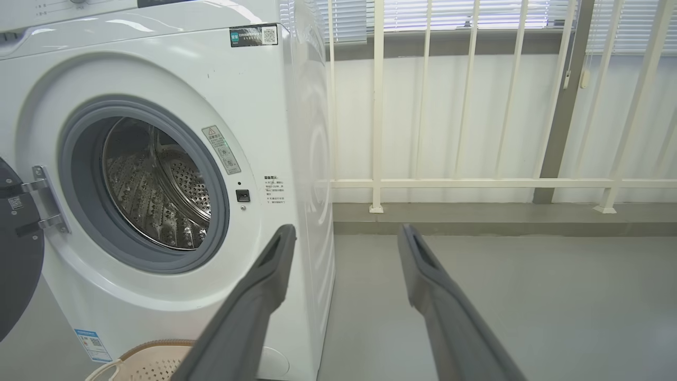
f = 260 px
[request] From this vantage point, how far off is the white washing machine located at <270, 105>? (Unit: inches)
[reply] around 15.0 in
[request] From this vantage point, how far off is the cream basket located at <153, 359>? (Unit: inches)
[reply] around 22.6 in
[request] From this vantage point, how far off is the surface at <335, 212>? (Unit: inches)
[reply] around 55.3 in
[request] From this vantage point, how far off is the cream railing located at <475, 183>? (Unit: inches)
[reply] around 52.1 in
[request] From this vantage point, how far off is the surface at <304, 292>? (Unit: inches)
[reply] around 19.6 in
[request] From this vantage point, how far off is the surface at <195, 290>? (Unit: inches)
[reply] around 21.4 in
